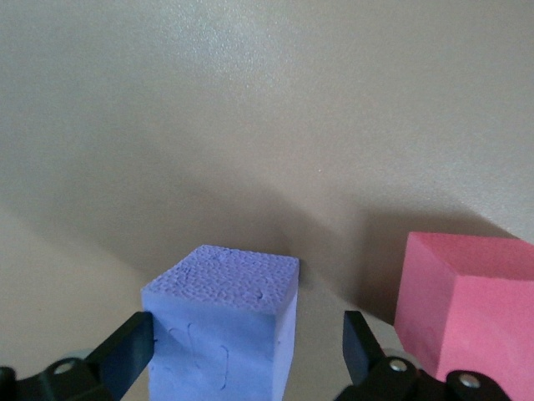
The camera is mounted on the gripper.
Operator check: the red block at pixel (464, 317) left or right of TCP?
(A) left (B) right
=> (B)
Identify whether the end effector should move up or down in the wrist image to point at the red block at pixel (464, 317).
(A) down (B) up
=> (B)
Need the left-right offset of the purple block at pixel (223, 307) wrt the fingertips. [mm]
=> Left: 8 millimeters
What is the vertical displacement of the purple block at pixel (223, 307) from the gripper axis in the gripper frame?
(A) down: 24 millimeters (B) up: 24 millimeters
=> (B)
